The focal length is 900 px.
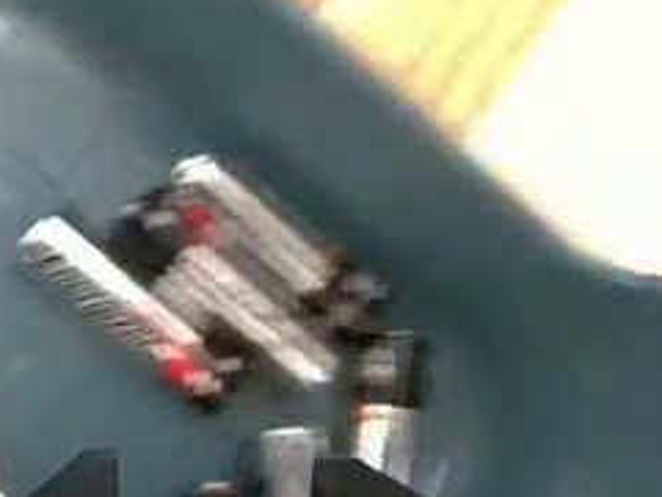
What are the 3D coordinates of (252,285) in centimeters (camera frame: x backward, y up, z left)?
(-17.5, -0.7, 1.6)

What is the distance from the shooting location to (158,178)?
0.588ft

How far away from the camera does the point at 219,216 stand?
0.573ft

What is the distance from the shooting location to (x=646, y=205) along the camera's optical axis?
226mm

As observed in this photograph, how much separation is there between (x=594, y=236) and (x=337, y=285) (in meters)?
0.071

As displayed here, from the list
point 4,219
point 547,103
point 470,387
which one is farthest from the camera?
point 547,103

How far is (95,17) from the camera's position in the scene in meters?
0.171

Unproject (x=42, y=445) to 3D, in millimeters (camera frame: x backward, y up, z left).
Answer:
(-165, -38, 56)

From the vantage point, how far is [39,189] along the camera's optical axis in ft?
0.556

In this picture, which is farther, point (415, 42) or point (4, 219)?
point (415, 42)

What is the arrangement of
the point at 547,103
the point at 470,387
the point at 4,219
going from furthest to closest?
1. the point at 547,103
2. the point at 470,387
3. the point at 4,219

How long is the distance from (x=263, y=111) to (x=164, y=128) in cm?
2.4

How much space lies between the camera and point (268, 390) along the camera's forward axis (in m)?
0.179

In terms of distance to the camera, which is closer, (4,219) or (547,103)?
(4,219)

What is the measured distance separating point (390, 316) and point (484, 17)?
0.073 metres

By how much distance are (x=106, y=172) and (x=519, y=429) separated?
0.314 feet

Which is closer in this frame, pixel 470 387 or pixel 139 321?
pixel 139 321

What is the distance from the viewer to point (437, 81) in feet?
0.684

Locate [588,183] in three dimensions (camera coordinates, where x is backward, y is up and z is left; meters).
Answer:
(-0.221, 0.014, -0.056)

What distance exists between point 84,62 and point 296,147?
47 millimetres

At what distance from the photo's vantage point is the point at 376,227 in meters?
0.178

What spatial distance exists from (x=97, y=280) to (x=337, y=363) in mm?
51

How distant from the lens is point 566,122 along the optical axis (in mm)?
220
